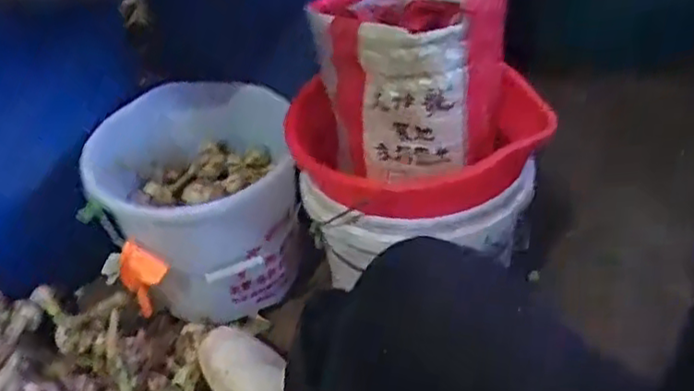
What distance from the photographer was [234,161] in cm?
92.9

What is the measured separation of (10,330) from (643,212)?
80.8 cm

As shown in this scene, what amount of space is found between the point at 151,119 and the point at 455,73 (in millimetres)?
526

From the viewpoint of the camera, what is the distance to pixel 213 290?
866 millimetres

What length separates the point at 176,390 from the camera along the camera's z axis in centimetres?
79.6

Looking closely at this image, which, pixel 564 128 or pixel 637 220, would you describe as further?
pixel 637 220

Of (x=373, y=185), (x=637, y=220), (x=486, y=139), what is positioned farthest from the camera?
(x=637, y=220)

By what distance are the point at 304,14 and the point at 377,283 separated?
0.336 meters

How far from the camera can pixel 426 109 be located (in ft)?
2.245

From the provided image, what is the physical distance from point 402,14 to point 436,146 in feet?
0.703

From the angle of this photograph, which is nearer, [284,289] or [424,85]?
[424,85]

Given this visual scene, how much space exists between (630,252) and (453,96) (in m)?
0.368

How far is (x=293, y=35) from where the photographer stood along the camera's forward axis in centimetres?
78.1

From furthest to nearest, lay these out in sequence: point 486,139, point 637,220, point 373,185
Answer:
1. point 637,220
2. point 486,139
3. point 373,185

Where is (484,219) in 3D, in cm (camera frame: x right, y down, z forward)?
(14.3, 2.5, 70.3)

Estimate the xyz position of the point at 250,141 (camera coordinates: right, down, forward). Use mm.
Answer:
(-142, -79, 986)

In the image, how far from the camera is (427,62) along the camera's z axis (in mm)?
663

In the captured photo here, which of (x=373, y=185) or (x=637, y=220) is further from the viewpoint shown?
(x=637, y=220)

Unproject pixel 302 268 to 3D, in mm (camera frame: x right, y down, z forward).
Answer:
(-59, 97, 884)

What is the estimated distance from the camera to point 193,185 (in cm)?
93.6

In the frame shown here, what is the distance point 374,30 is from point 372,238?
214mm

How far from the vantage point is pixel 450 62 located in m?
0.657

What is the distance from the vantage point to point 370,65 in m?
0.661
